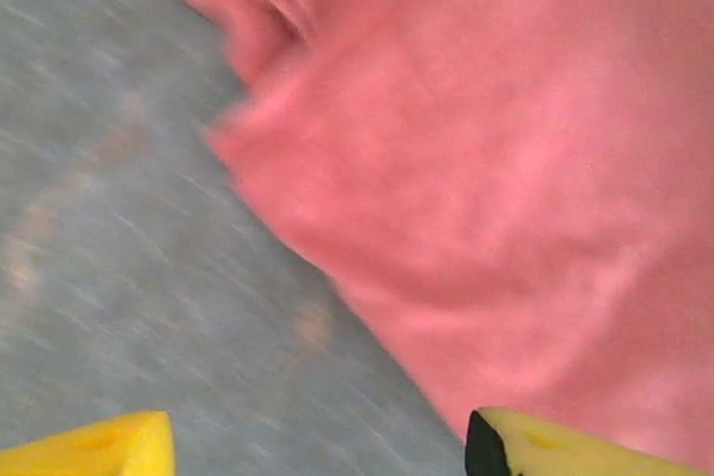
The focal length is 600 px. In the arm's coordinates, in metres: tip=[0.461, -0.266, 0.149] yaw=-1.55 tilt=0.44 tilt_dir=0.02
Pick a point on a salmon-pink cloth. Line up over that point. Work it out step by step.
Salmon-pink cloth: at (519, 63)
Going straight down, the gripper lands at: (317, 308)
Gap right in the picture ≈ 0.069 m
Gap up in the picture ≈ 0.084 m
Picture right, in the arm's axes = (cos(yaw), sin(yaw)) = (cos(-1.55), sin(-1.55)) = (0.021, -1.000)
Picture up, in the arm's axes = (-sin(yaw), cos(yaw)) = (1.000, 0.021)
Move = gap right × picture right + gap up × picture up = 0.069 × (0.021, -1.000) + 0.084 × (1.000, 0.021) = (0.085, -0.067) m
New position = tip + move = (0.461, -0.266) + (0.085, -0.067) = (0.546, -0.333) m
Distance to move = √(0.085² + (-0.067)²) = 0.108 m
Lined up before moving (within 0.02 m)? 0.108 ≥ 0.02, so no
